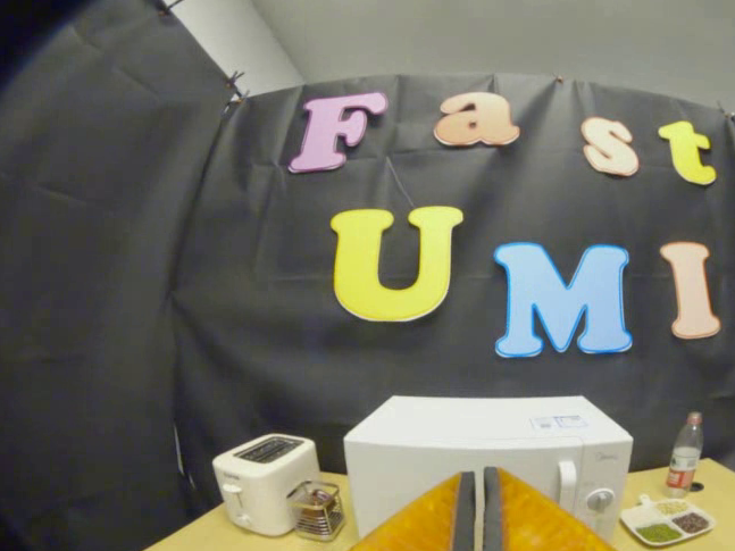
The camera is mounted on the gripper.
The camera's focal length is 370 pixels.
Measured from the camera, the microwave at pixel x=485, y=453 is 43.2 centimetres away.
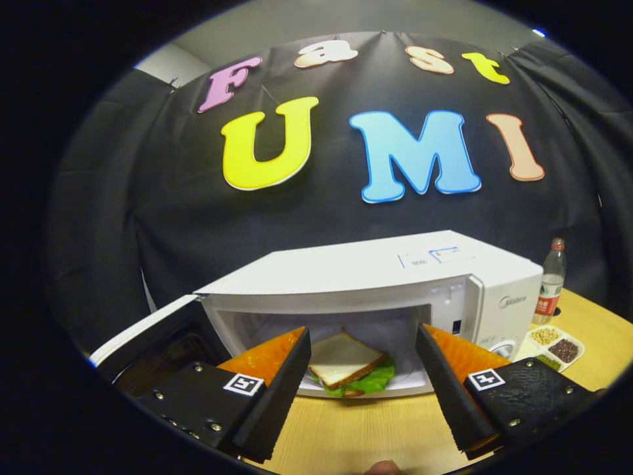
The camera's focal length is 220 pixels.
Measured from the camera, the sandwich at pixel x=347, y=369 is 24.0 centimetres away.
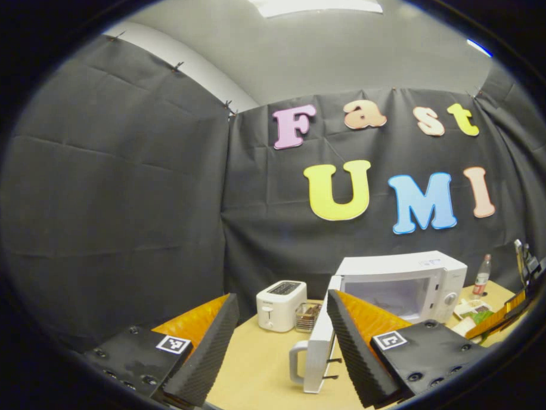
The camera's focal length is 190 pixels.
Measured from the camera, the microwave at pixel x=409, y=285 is 52.1 centimetres away.
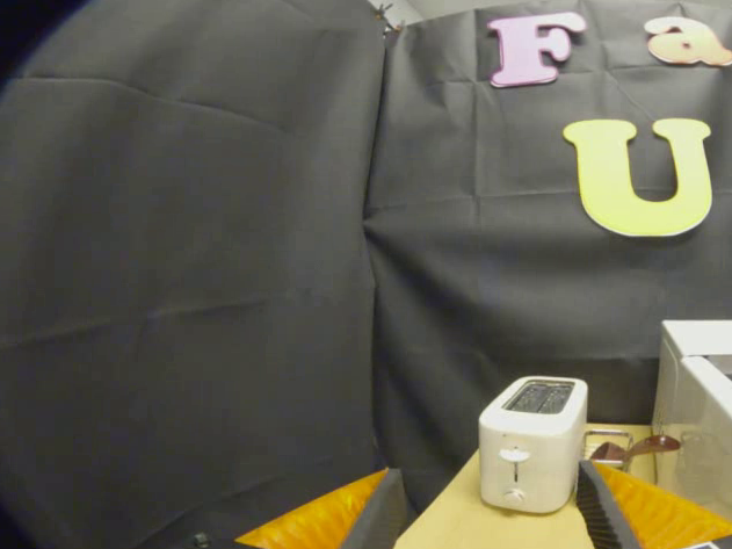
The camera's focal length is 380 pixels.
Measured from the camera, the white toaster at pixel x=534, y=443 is 38.2 centimetres away.
